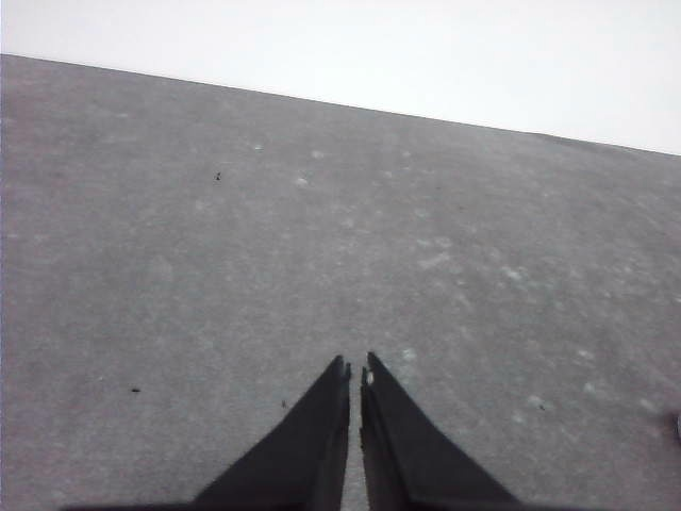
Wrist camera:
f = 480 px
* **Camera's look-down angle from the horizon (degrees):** 33
